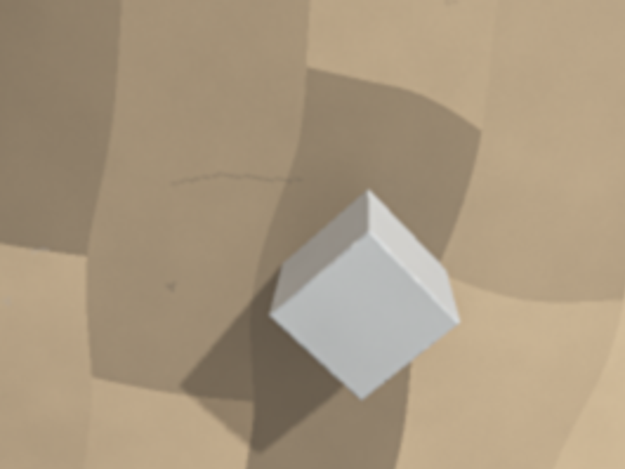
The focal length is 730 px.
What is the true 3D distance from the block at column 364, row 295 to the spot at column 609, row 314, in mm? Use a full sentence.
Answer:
The Euclidean distance from the block at column 364, row 295 to the spot at column 609, row 314 measures 73 millimeters.
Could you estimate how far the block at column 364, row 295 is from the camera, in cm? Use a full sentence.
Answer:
The z-distance from the camera to the block at column 364, row 295 is 15.6 centimeters.
